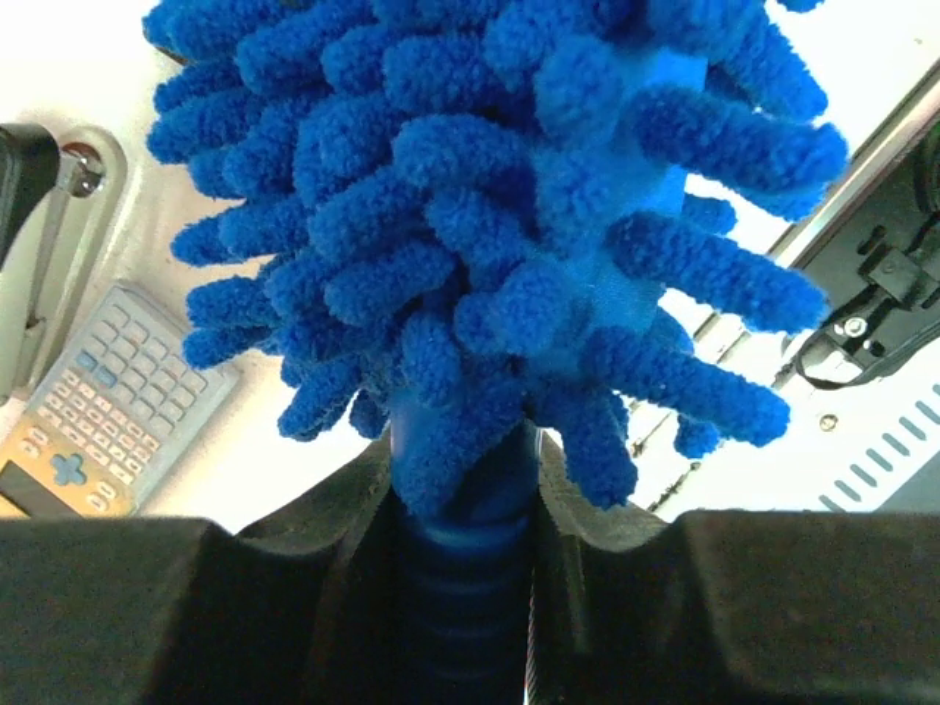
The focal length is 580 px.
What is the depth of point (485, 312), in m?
0.07
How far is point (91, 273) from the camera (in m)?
0.31
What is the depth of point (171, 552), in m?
0.03
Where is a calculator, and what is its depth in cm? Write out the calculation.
Pixel: (119, 407)
Endpoints: (43, 381), (165, 476)
Size in pixels = sqrt((165 - 43)^2 + (476 - 381)^2) = 155 px
Actual size ≈ 8.1 cm
Depth = focal length * actual size / size in pixels = 580 * 8.1 / 155 = 30.3 cm
